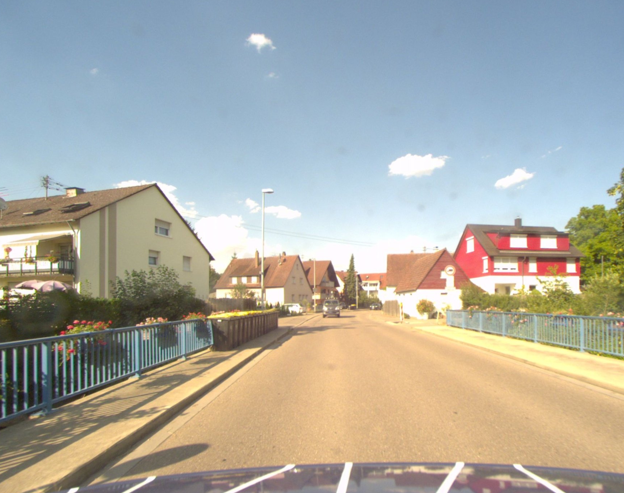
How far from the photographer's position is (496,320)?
1252cm

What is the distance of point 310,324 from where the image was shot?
24.6 metres

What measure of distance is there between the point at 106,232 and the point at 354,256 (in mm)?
59441

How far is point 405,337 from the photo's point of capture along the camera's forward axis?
14.0 m

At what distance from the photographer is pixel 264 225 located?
2012 cm

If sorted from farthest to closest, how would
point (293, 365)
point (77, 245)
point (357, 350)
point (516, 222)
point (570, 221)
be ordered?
1. point (570, 221)
2. point (516, 222)
3. point (77, 245)
4. point (357, 350)
5. point (293, 365)

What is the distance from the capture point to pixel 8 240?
25429 millimetres

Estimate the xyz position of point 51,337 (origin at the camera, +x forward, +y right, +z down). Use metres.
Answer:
(13.49, -9.87, 3.58)

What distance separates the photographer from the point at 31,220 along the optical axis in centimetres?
2529

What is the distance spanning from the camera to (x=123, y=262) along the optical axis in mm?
25567

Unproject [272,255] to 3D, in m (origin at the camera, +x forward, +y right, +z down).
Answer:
(58.59, -6.38, 1.83)

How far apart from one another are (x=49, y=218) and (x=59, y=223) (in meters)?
2.76

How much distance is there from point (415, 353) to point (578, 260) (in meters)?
34.6

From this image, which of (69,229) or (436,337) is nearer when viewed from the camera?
(436,337)

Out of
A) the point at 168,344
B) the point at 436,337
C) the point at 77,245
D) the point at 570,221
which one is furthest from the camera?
the point at 570,221

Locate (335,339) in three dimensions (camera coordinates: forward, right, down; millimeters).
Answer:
(13879, 1082, 4059)

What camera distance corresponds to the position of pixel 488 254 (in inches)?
1292

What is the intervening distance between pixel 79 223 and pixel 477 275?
35220 mm

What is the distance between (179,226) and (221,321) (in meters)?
23.2

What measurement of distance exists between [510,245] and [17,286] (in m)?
41.8

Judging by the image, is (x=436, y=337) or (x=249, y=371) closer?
(x=249, y=371)

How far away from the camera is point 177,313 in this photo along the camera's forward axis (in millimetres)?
17300

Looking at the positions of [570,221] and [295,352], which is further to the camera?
[570,221]
